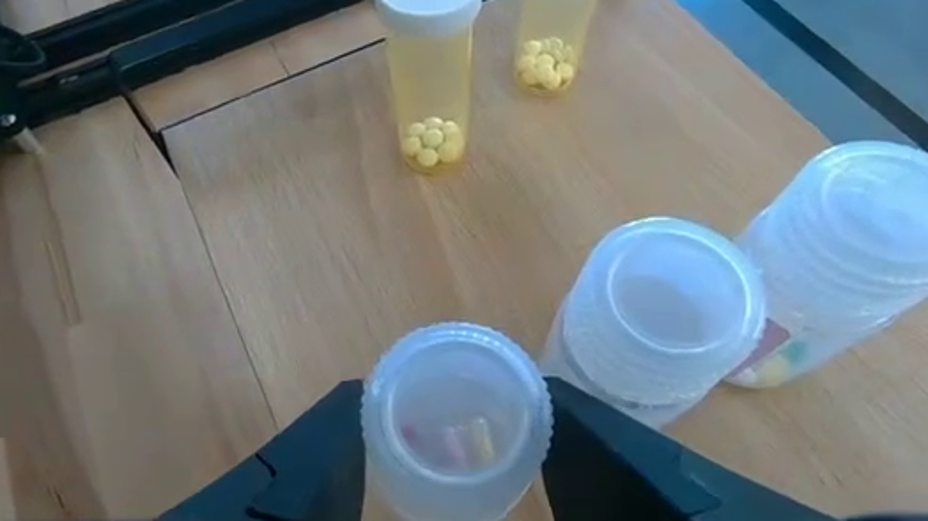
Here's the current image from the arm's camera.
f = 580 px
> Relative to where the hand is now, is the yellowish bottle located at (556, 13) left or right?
Right.
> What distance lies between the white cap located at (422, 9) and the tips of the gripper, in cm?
Around 9.2 cm.
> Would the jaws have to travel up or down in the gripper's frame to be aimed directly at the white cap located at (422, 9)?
Up.
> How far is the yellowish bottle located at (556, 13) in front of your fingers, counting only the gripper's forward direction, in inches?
Around 4.0 in.
